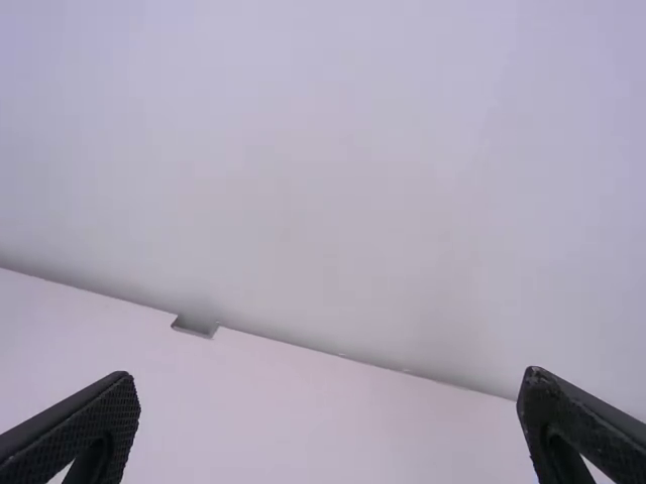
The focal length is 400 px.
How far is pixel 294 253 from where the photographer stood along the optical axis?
0.547 meters

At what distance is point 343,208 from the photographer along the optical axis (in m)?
0.504

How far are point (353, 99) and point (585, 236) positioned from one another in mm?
317

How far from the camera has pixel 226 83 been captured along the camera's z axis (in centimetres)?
46.1

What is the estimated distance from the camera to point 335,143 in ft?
1.537

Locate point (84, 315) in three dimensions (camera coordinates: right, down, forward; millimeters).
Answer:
(-348, 99, 569)

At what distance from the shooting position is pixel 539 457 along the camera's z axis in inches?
3.36

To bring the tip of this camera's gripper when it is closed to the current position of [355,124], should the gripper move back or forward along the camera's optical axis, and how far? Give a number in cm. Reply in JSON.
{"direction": "forward", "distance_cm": 36.0}

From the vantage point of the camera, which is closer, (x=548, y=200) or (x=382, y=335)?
(x=548, y=200)

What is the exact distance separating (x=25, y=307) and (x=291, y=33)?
0.524m

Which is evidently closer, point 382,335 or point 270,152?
point 270,152

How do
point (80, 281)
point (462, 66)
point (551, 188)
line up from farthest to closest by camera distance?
point (80, 281), point (551, 188), point (462, 66)

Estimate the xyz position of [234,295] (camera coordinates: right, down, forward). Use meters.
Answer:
(-0.136, 0.075, 0.600)

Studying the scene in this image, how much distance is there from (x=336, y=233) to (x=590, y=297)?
0.334 metres

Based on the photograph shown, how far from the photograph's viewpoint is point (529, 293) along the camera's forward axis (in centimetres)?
51.1

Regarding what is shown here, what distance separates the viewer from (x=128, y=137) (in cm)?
51.3

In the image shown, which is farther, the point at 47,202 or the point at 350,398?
the point at 47,202

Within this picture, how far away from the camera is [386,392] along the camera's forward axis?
0.545 metres

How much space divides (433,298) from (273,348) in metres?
0.240

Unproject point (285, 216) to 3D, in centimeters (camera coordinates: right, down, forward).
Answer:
(-5.2, -4.0, 52.4)

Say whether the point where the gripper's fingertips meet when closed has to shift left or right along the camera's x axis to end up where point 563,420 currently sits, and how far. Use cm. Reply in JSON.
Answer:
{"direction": "right", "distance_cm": 4.6}

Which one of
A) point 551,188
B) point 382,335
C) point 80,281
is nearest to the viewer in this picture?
point 551,188

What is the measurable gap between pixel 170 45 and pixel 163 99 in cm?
6.2

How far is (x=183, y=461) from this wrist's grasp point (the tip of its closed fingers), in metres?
0.405

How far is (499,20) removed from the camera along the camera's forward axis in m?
0.389

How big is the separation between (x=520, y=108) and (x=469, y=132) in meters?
0.055

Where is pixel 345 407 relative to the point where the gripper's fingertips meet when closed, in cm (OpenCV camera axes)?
(2.7, 17.4, 41.7)
